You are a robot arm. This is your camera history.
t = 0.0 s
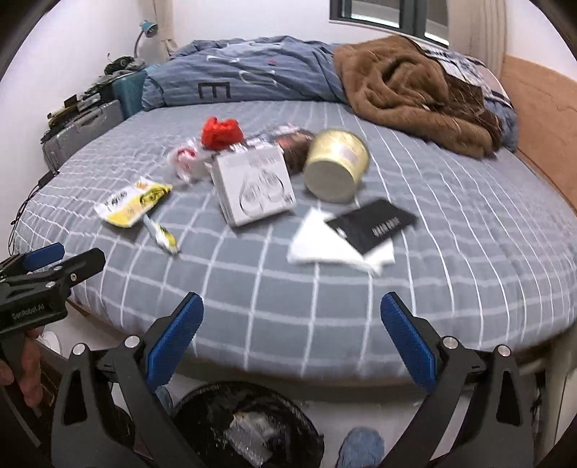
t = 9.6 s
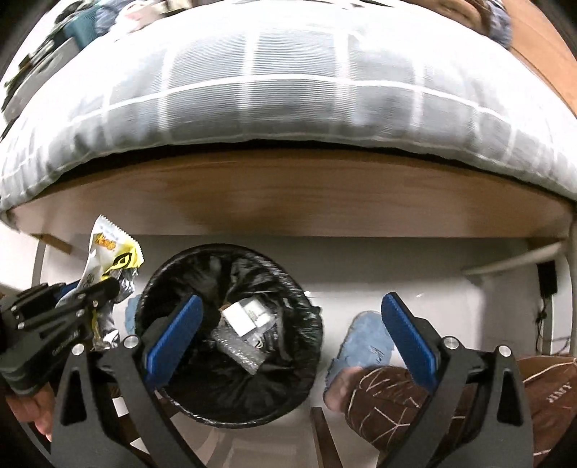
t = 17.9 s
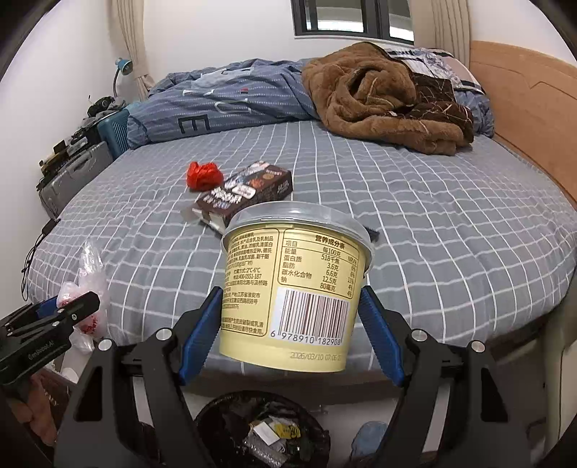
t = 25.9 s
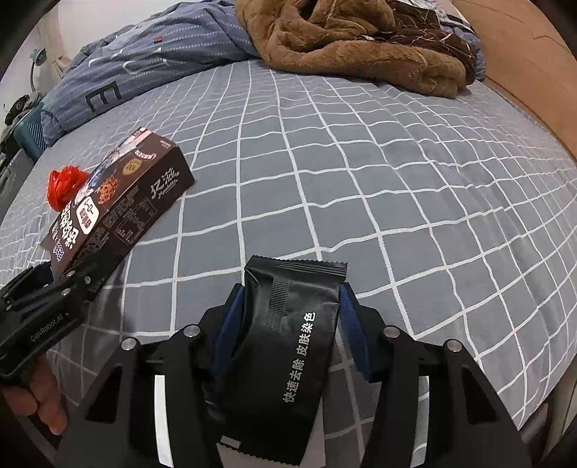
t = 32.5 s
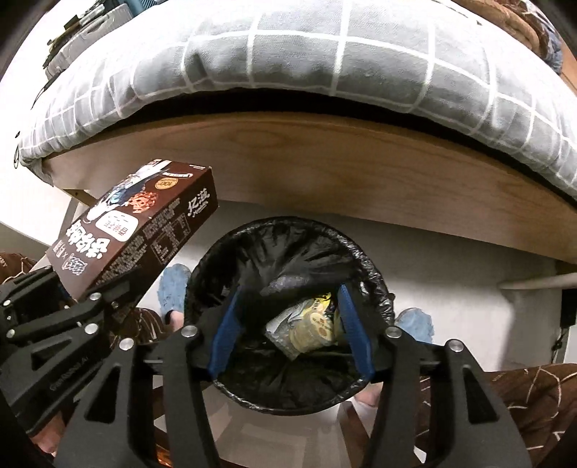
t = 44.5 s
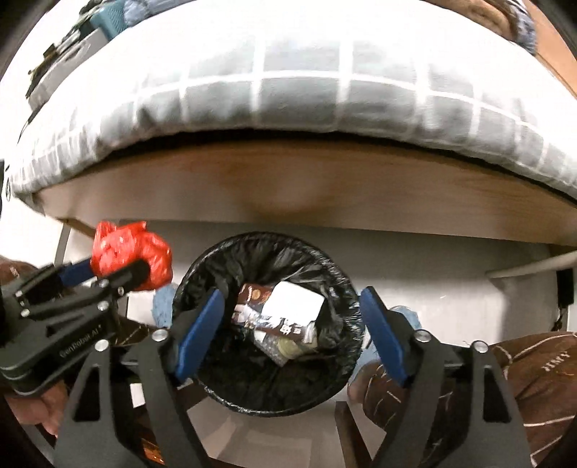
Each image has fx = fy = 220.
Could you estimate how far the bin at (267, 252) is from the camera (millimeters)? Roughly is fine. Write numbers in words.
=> Three hundred forty millimetres.
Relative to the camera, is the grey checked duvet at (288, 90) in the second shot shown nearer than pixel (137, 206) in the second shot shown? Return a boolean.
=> True
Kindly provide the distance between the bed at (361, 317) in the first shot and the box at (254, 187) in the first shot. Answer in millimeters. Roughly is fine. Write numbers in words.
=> One hundred fifty-seven millimetres.
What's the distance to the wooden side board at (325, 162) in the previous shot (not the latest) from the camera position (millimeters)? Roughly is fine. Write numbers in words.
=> Two hundred two millimetres.
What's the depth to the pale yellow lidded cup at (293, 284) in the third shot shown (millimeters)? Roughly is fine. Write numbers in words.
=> Eighty-eight millimetres.
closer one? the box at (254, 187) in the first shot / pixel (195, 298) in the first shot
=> Pixel (195, 298) in the first shot.
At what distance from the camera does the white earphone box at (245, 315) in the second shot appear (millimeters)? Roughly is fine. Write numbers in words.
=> Four hundred forty-five millimetres.
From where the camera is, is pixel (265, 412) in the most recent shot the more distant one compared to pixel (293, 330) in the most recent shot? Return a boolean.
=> False
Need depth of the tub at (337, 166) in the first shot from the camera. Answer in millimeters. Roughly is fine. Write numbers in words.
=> Two hundred thirty-seven millimetres.
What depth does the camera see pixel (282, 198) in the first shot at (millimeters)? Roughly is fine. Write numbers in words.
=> Two hundred twenty-nine millimetres.
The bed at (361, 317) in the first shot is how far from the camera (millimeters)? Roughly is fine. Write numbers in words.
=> One hundred seventy-four millimetres.
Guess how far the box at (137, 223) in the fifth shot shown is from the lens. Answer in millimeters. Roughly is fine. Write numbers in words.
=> One hundred twenty millimetres.
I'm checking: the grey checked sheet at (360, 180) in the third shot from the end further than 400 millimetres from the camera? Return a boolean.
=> False
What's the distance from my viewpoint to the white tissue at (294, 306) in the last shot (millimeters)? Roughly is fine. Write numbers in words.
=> Three hundred eighty-seven millimetres.
